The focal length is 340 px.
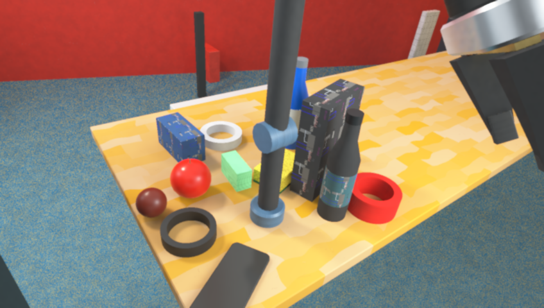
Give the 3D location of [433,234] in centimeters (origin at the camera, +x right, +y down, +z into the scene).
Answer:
(83.8, 41.8, 177.6)

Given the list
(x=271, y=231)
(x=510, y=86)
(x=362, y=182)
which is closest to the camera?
(x=510, y=86)

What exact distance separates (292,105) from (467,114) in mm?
700

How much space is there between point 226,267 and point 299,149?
10.43 inches

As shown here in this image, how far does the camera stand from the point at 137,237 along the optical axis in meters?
1.604

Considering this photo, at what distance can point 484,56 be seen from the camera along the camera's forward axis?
0.324 meters

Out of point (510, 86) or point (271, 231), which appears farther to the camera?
point (271, 231)

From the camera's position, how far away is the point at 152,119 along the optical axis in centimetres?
96.0

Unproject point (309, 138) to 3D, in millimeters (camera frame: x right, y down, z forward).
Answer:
(72, -29, 659)

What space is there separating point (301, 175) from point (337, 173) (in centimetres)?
11.0

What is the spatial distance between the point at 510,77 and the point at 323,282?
460 millimetres

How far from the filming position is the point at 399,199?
68.5 centimetres

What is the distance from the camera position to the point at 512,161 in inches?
37.75

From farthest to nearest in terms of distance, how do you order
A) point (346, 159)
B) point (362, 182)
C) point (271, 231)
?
point (362, 182)
point (271, 231)
point (346, 159)

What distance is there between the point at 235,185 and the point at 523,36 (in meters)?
0.576

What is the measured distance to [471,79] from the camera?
0.331 m

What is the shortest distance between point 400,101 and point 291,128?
30.54 inches

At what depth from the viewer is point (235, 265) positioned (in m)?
0.571

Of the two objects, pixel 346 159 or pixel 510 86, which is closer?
pixel 510 86

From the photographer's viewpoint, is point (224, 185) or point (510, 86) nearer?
point (510, 86)

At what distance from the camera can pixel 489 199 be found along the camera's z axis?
205.8 cm

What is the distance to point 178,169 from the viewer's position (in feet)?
2.199

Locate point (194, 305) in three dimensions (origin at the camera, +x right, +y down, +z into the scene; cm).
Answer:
(-11.6, 22.4, 50.8)
